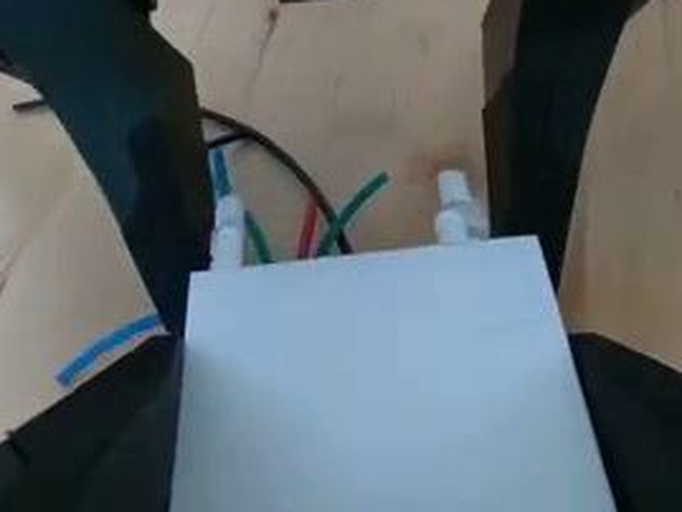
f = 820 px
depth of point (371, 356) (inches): 4.1
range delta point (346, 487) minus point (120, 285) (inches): -3.7
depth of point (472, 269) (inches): 4.4
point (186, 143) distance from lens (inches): 5.5
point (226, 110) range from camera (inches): 9.1
